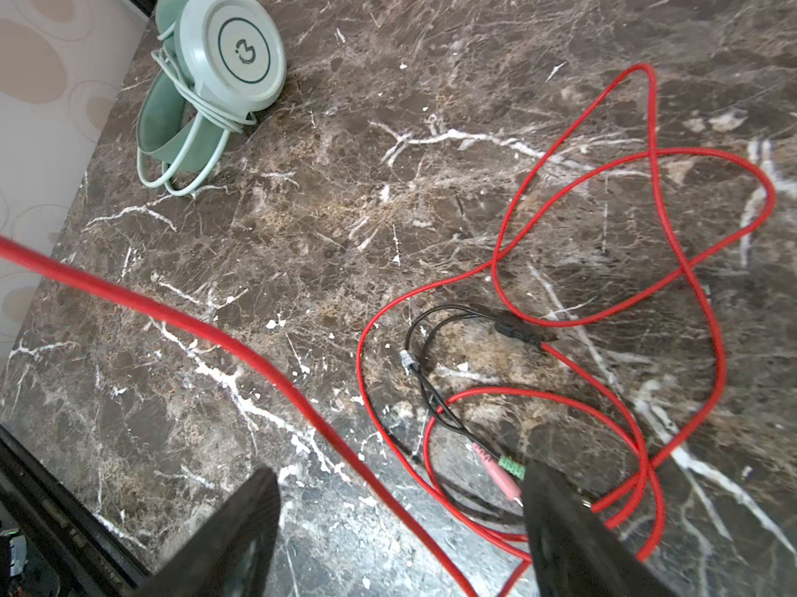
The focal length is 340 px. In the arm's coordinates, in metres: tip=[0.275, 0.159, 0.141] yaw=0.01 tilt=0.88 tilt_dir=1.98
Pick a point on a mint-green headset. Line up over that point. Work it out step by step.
Mint-green headset: at (221, 59)
Spot straight below the gripper: (486, 443)
Offset right in the image ≈ -0.210 m
Offset up in the image ≈ 0.316 m
Image right, in the arm's axes = (cos(yaw), sin(yaw)) = (cos(0.01), sin(0.01)) = (1.000, 0.010)
Image up, in the arm's axes = (-sin(yaw), cos(yaw)) = (-0.010, 1.000)
Move = offset right · image right + offset up · image up = -0.210 · (1.000, 0.010) + 0.316 · (-0.010, 1.000) = (-0.213, 0.314) m
New position = tip + move = (0.275, 0.159) + (-0.213, 0.314) = (0.062, 0.473) m
Distance to move = √((-0.213)² + 0.314²) = 0.379 m
Lined up to begin with (within 0.02 m)? 0.379 ≥ 0.02, so no
